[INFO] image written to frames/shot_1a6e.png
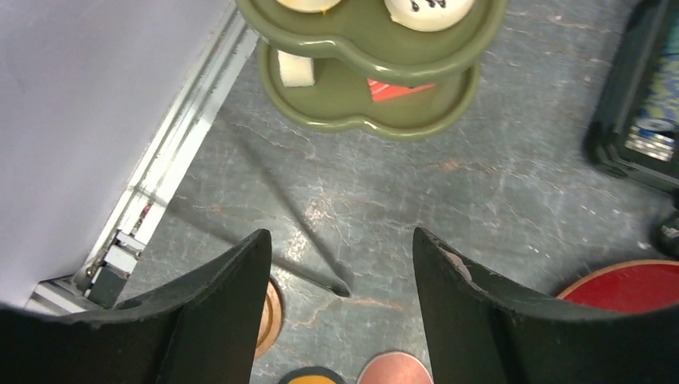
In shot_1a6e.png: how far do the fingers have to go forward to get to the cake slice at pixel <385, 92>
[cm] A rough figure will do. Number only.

25

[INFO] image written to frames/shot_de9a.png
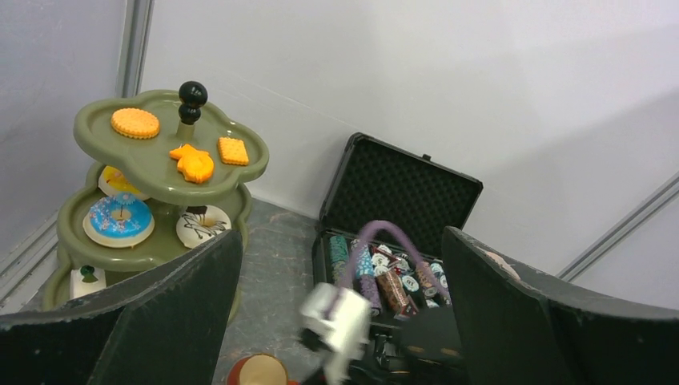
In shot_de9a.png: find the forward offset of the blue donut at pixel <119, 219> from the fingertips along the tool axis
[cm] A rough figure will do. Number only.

15

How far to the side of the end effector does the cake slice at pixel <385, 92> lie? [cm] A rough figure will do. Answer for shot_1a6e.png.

right 5

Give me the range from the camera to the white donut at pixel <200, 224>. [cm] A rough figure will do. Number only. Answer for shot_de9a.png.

45

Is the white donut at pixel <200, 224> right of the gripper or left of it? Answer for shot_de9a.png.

left

